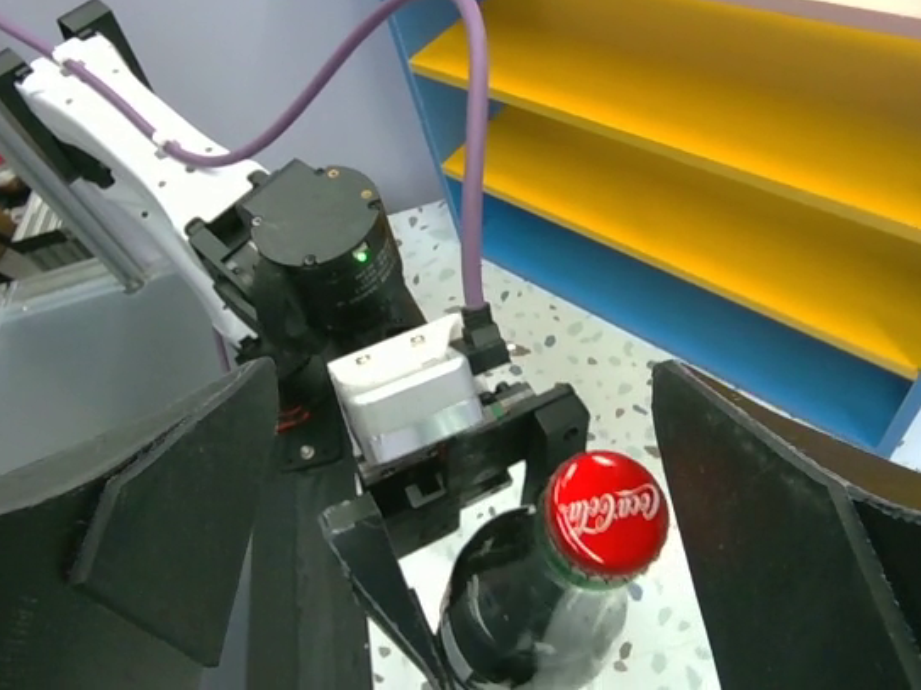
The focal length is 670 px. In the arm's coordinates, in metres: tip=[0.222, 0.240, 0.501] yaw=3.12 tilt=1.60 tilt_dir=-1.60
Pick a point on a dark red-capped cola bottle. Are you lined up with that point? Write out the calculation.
Dark red-capped cola bottle: pixel (533, 606)
Spot straight below the gripper: (516, 516)
Gap right in the picture ~ 0.004 m
Gap up in the picture ~ -0.026 m
Picture right, in the arm's axes = (cos(yaw), sin(yaw)) = (cos(3.12), sin(3.12)) = (-1.000, 0.022)
Picture up, in the arm's axes = (-sin(yaw), cos(yaw)) = (-0.022, -1.000)
Move = gap right * picture right + gap up * picture up = 0.004 * (-1.000, 0.022) + (-0.026) * (-0.022, -1.000) = (-0.003, 0.026) m
Target = tip + move = (0.222, 0.240) + (-0.003, 0.026) = (0.219, 0.266) m
Length of the move = sqrt((-0.003)**2 + 0.026**2) = 0.026 m
Lined up (within 0.02 m)? 0.026 >= 0.02, so no
